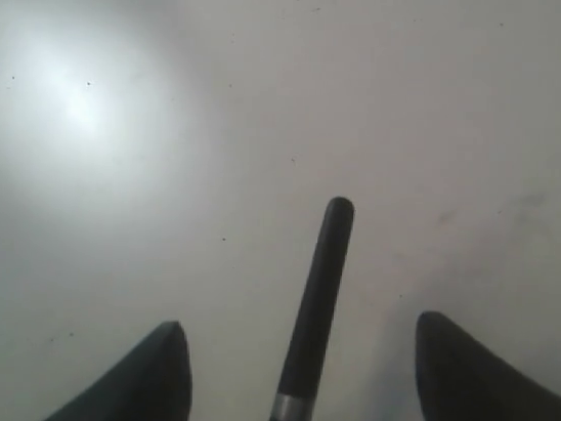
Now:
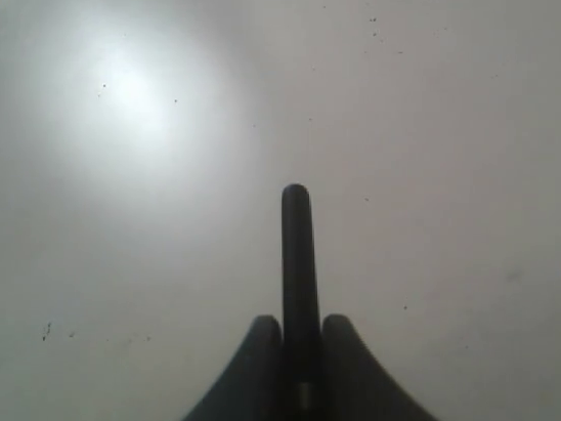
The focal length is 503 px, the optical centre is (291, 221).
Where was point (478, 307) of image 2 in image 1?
[409, 251]
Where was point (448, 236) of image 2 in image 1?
[375, 183]
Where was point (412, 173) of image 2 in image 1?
[335, 126]
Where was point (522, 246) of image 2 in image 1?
[449, 183]
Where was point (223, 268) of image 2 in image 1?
[148, 249]
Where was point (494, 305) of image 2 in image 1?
[425, 247]
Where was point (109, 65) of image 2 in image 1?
[18, 56]
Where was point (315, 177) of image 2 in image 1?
[238, 143]
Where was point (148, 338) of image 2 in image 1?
[72, 333]
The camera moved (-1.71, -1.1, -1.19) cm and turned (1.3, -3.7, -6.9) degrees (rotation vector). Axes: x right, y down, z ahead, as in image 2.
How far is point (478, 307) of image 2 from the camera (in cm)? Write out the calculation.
In image 1: (409, 251)
Lens distortion: small
With the camera's turn undone = (409, 251) rotated by (-1.3, 3.7, 6.9) degrees = (439, 279)
Parallax in x = 439 − 478 = -39 px
Pixels from centre = 439 − 291 = 148 px
Depth = (focal length × move right − pixels from centre × move ahead) ÷ parallax = (503 × (-1.71) − 148 × (-1.19)) ÷ (-39) = (-860.13 − (-176.12)) ÷ (-39) = -684.01 ÷ (-39) = 17.5 cm
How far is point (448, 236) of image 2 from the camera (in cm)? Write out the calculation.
In image 1: (375, 183)
Lens distortion: small
With the camera's turn undone = (375, 183) rotated by (-1.3, 3.7, 6.9) degrees = (412, 206)
Parallax in x = 412 − 448 = -36 px
Pixels from centre = 412 − 291 = 121 px
Depth = (focal length × move right − pixels from centre × move ahead) ÷ parallax = (503 × (-1.71) − 121 × (-1.19)) ÷ (-36) = (-860.13 − (-143.99)) ÷ (-36) = -716.14 ÷ (-36) = 19.9 cm
